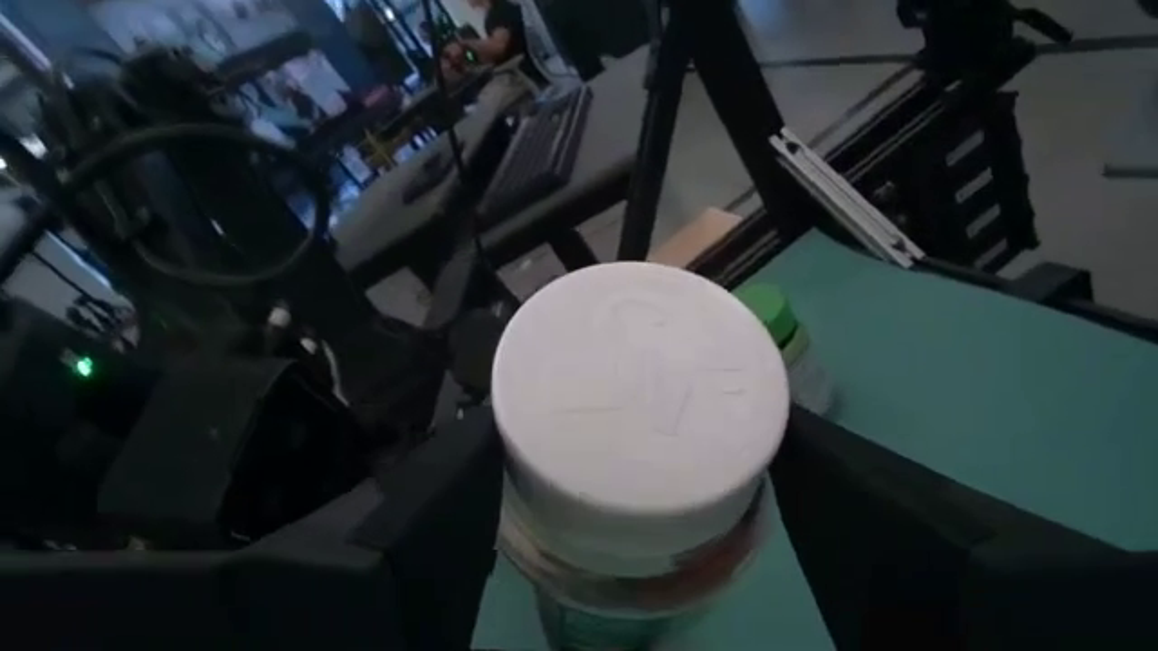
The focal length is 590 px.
width of the white cap at [641, 378]? [centimetres] Answer: Approx. 4.5 cm
